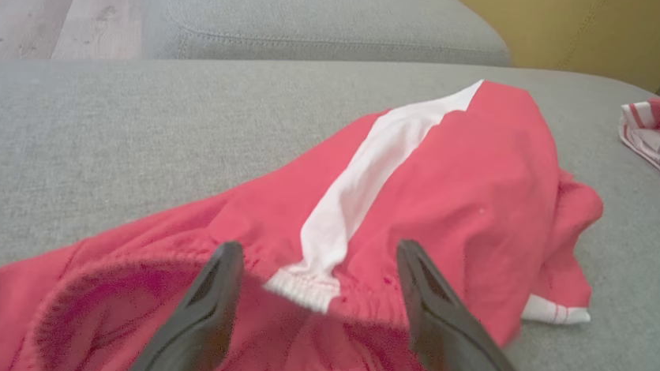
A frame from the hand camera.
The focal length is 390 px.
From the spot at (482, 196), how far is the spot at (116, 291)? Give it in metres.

0.136 metres

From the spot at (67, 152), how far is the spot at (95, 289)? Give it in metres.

0.112 metres

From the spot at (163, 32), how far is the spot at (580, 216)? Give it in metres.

0.494 metres

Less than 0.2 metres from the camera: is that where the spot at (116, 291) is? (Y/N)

Y

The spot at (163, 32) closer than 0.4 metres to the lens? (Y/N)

N

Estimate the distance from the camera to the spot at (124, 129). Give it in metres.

0.214 metres

